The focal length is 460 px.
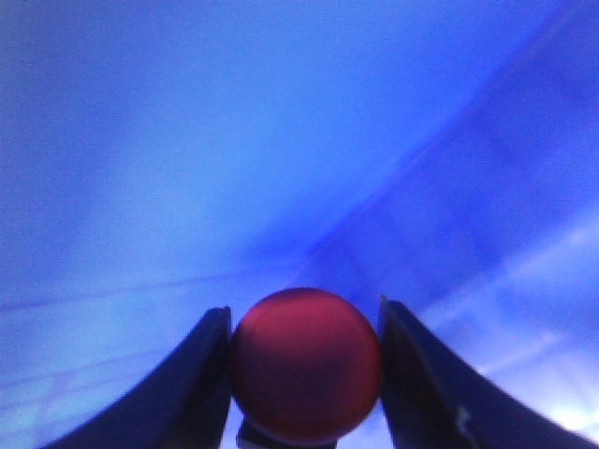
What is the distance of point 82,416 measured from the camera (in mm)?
233

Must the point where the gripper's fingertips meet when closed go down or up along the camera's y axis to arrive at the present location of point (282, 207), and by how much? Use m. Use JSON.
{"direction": "up", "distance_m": 0.034}

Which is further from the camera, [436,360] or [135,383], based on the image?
[135,383]

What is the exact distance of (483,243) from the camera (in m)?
0.14

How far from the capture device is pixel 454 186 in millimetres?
145

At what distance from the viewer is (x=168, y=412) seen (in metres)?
0.07

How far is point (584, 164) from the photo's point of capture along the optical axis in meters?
0.12

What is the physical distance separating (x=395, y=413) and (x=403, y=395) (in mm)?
10

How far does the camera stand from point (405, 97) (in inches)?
4.81

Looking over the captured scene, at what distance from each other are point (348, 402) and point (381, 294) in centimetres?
7.6

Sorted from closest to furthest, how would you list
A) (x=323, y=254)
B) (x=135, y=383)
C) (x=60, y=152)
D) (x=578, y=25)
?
(x=60, y=152)
(x=578, y=25)
(x=323, y=254)
(x=135, y=383)

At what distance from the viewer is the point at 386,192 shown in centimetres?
16.0

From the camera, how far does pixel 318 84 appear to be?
104 millimetres

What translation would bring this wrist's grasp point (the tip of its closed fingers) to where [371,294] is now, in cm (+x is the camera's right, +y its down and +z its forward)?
(2.4, -0.2, 5.3)

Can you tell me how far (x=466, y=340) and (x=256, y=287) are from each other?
87 millimetres

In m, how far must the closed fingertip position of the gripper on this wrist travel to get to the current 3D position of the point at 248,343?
0.02

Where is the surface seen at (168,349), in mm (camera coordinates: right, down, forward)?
(-60, 63, 217)

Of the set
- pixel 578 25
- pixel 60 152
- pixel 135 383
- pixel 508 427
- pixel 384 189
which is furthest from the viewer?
pixel 135 383

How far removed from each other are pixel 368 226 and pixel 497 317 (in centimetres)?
5.2

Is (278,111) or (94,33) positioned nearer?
(94,33)

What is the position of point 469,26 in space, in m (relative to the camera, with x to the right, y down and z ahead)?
(0.041, -0.044, 0.109)

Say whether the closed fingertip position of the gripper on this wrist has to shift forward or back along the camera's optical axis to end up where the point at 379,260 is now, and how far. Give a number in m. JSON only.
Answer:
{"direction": "forward", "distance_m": 0.050}

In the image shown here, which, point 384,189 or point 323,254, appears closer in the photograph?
point 384,189

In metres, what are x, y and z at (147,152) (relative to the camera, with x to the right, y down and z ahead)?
(-0.032, -0.013, 0.100)

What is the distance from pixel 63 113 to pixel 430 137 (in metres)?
0.10

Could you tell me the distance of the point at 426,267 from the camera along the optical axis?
153mm

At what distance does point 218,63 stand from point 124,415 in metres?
0.06
